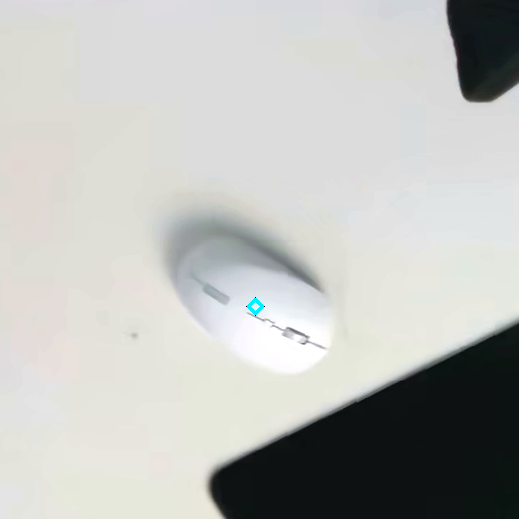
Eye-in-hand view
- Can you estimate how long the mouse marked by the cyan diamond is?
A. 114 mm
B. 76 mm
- A
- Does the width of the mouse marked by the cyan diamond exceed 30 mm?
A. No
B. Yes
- B
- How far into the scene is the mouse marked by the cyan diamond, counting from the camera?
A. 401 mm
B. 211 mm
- A
